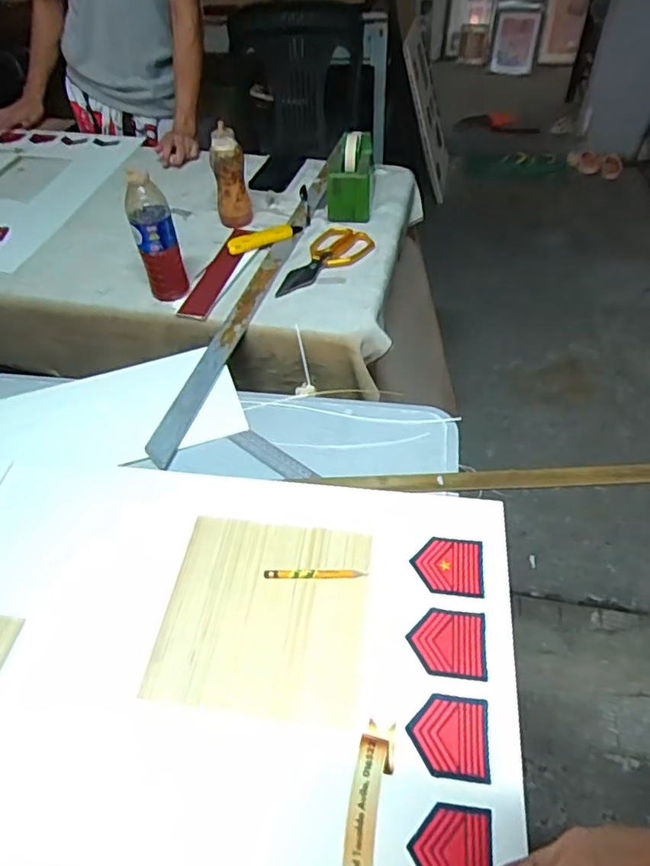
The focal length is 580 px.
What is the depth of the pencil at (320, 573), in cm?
58.9
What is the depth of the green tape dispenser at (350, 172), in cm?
108.6
